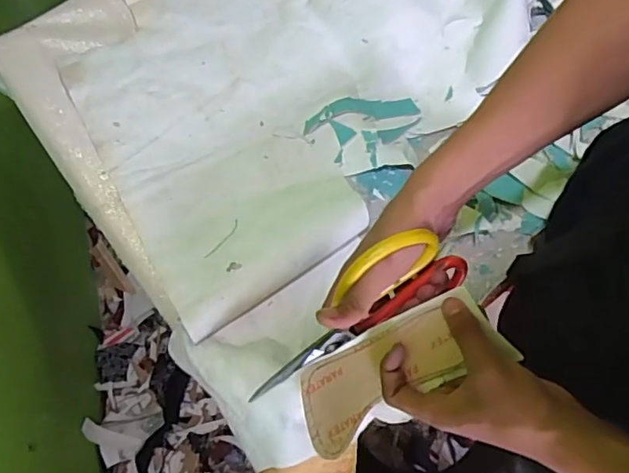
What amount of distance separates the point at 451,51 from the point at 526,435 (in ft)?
1.528

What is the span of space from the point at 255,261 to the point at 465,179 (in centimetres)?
23.2

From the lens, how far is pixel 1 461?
76.0 cm

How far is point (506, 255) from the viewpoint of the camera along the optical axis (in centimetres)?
59.8

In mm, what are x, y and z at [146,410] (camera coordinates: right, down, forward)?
(-348, 360, 1169)

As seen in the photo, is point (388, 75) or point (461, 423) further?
point (388, 75)

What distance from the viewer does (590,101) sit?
1.218 feet

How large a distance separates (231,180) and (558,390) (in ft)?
1.278

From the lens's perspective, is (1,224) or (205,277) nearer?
(205,277)

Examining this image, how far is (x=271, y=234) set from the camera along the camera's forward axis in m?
0.582

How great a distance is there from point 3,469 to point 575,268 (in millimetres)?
755

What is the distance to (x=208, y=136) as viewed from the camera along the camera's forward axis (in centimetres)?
64.3

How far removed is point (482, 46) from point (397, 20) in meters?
0.106

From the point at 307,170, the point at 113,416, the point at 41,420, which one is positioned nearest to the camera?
the point at 307,170

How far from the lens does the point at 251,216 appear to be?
1.974ft

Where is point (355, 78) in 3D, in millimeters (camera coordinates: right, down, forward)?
(48, -185, 660)

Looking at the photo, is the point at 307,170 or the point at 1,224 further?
the point at 1,224

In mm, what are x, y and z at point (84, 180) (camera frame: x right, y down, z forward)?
(-250, -61, 615)

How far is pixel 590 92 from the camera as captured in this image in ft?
1.204

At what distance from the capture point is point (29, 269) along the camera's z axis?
1037 millimetres

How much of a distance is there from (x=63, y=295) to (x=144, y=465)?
1.238ft

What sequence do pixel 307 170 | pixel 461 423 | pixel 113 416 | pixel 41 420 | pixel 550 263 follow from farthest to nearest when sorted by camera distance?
1. pixel 113 416
2. pixel 41 420
3. pixel 307 170
4. pixel 550 263
5. pixel 461 423

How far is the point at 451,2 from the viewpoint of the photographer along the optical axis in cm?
69.2
